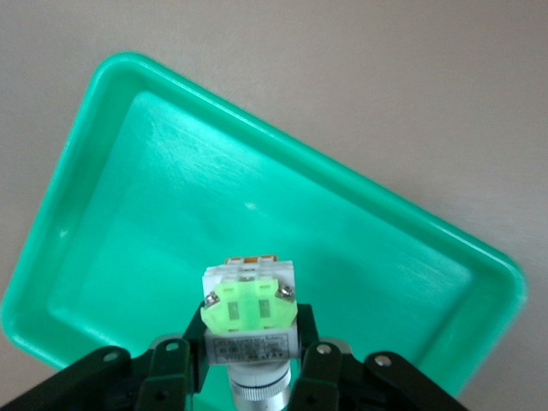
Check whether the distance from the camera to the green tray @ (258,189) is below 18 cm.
no
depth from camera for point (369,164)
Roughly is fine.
24 cm
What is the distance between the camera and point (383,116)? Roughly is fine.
24 cm
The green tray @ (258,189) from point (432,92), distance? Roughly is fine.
14 cm
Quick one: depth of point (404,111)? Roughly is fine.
24 cm
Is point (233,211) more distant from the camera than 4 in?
yes
